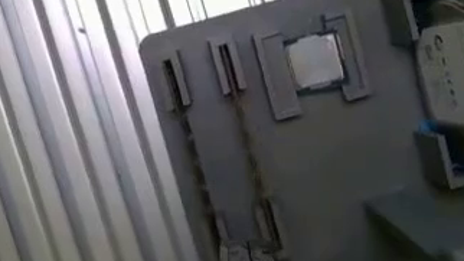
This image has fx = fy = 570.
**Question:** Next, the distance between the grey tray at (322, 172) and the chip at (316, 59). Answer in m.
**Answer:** 0.07 meters

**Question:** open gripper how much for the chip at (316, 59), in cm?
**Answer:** 3 centimeters

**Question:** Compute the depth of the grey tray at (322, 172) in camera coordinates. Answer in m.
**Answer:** 0.38 meters

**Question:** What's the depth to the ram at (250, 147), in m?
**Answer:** 0.37 meters

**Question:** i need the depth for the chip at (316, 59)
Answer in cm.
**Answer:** 36 centimeters

